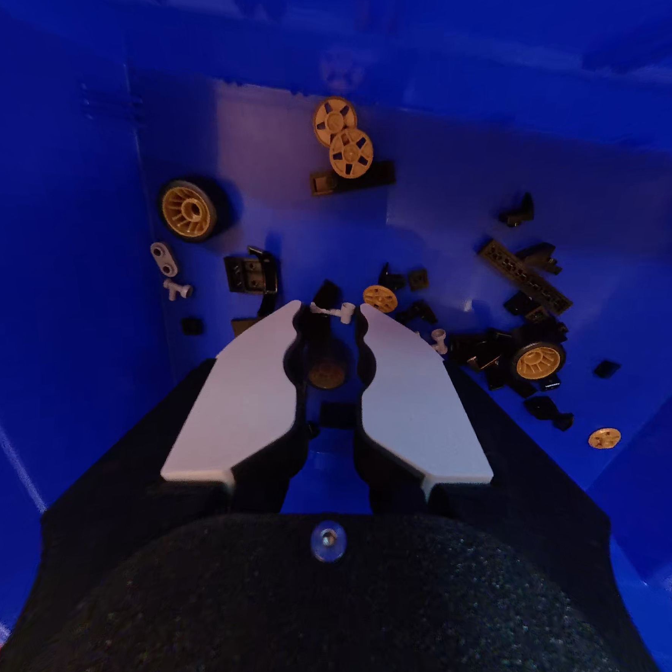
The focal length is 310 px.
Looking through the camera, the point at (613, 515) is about 0.181 m away.
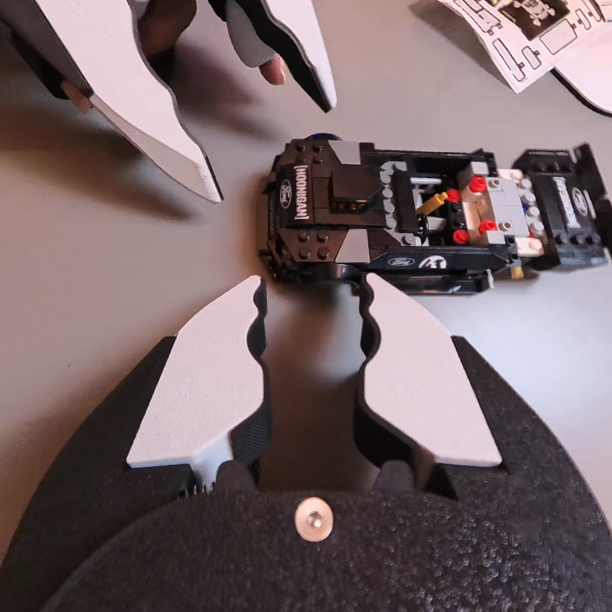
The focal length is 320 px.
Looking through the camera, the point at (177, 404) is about 0.074 m away.
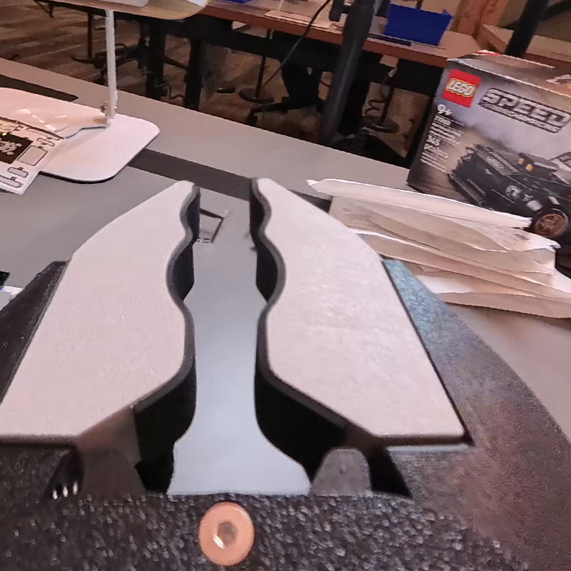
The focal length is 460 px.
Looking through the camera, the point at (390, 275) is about 0.096 m away.
